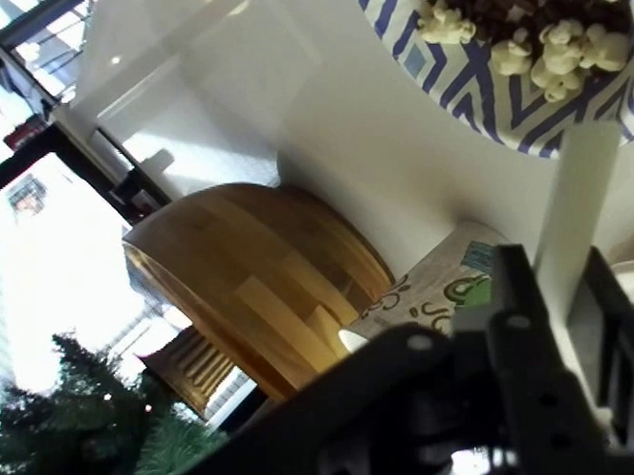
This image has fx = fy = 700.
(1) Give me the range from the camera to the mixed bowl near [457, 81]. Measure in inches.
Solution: Approximately 12.6 inches.
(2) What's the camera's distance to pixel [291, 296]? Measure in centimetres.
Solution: Depth: 61.2 centimetres.
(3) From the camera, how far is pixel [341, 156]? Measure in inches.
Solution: About 22.8 inches.
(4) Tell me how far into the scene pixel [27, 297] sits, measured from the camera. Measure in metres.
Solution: Close to 1.933 metres.
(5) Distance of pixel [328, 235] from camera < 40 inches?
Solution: Yep
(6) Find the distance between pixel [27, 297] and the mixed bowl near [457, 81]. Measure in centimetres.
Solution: approx 181.0 centimetres
